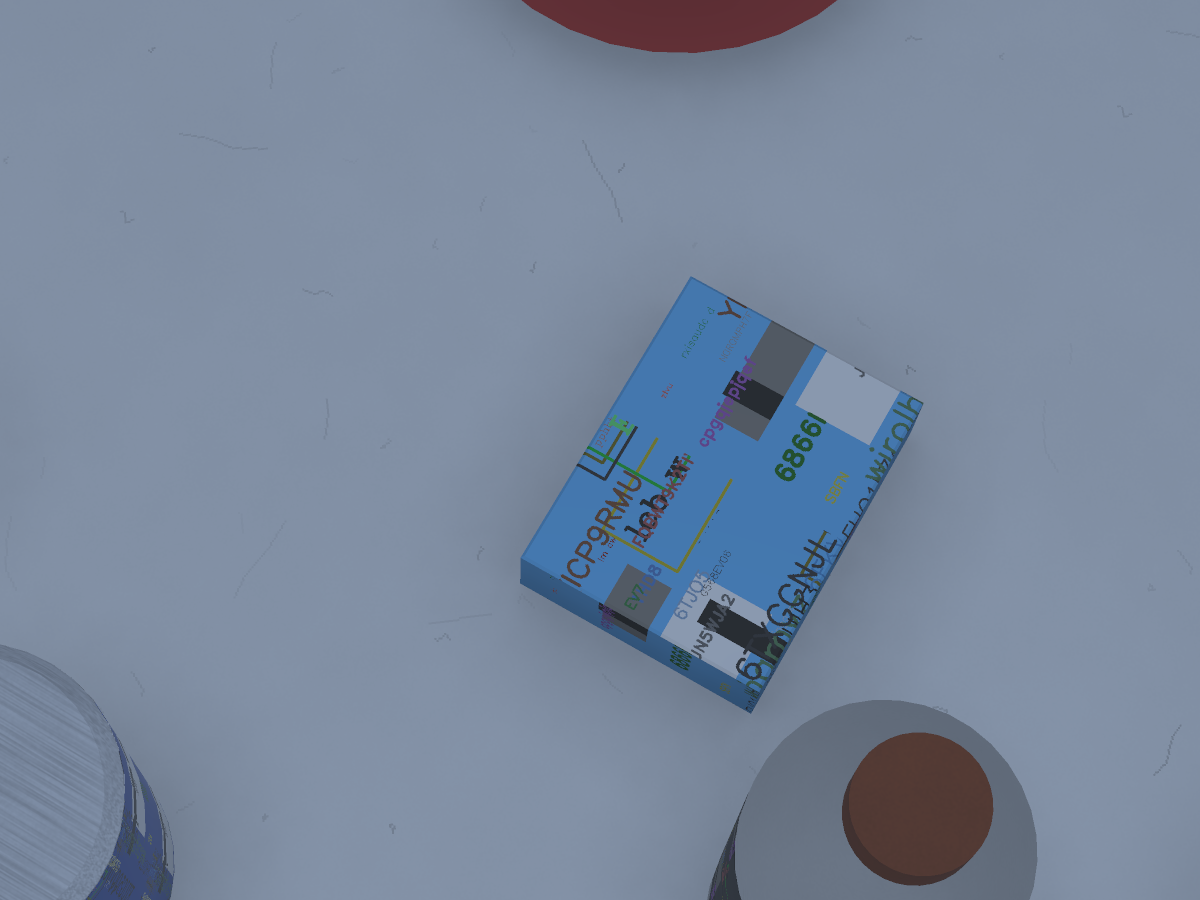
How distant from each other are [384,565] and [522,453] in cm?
5.0

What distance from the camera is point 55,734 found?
0.655 m

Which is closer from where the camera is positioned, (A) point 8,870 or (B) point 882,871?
(B) point 882,871

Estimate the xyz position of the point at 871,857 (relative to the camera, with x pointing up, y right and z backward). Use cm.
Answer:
(-8.4, 5.6, -59.0)

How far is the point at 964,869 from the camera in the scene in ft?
2.003

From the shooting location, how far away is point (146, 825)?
69.5 cm

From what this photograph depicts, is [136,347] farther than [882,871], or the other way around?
[136,347]

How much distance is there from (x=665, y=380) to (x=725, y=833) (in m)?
0.122

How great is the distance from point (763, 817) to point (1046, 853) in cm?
15.5

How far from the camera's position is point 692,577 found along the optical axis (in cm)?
75.5

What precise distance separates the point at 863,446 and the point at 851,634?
0.053 meters

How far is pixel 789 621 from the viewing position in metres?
0.752

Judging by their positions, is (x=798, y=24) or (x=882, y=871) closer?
(x=882, y=871)

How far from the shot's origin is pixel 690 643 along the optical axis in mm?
749

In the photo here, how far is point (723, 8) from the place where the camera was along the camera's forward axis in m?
0.822

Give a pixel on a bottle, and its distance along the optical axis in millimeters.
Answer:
(881,814), 590 millimeters

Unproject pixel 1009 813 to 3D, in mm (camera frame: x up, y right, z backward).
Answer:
(-80, 90, -632)

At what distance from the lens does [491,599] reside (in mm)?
781
